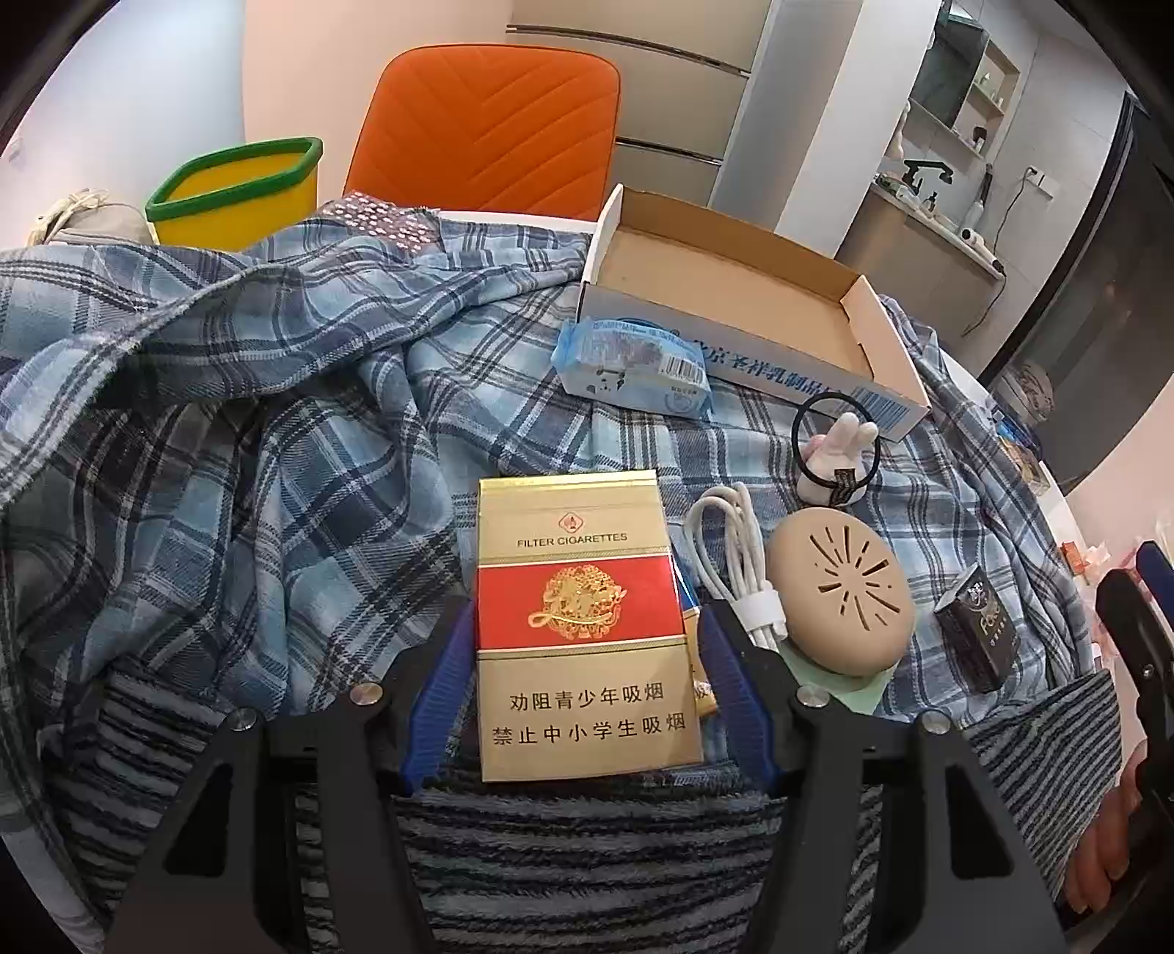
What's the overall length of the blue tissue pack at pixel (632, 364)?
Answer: 7.6 centimetres
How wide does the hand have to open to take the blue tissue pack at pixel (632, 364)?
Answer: 4.2 centimetres
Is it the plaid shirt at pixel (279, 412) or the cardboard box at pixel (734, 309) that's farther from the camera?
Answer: The cardboard box
